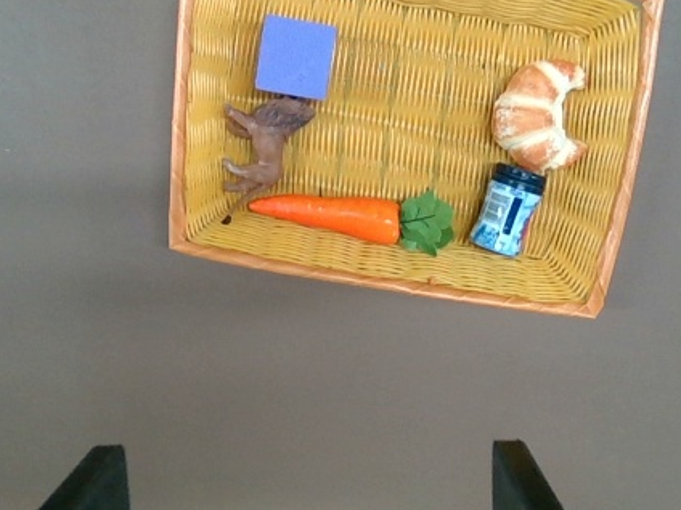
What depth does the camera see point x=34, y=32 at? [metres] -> about 0.57 m
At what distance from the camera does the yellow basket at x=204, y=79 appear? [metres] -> about 0.54 m
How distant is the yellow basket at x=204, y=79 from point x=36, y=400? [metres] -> about 0.39 m
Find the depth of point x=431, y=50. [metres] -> about 0.56 m
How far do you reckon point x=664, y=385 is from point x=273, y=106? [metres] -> about 0.48 m
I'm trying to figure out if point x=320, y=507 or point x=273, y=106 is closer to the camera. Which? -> point x=273, y=106
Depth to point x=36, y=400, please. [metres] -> about 0.66 m
